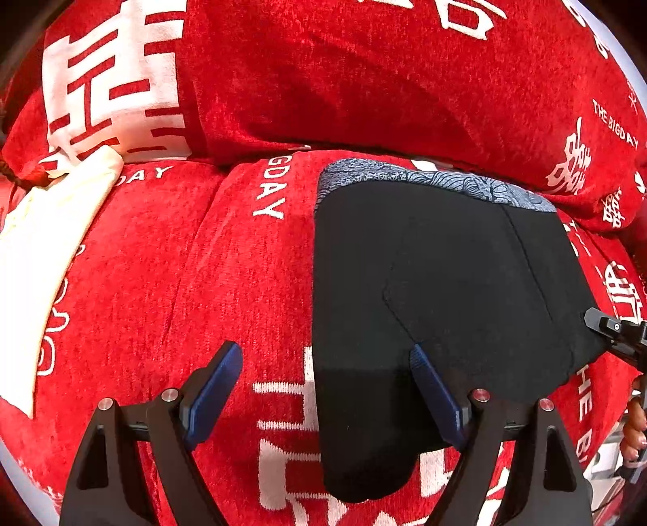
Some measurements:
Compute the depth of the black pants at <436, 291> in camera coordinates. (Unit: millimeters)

130 millimeters

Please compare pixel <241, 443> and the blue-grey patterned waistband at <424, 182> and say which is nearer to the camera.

pixel <241, 443>

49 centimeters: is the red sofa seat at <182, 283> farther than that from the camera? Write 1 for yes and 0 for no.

0

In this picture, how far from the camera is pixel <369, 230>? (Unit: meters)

0.146 meters

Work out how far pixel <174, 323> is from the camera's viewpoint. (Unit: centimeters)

18.1 centimeters

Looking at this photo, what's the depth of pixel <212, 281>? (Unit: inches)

8.0 inches

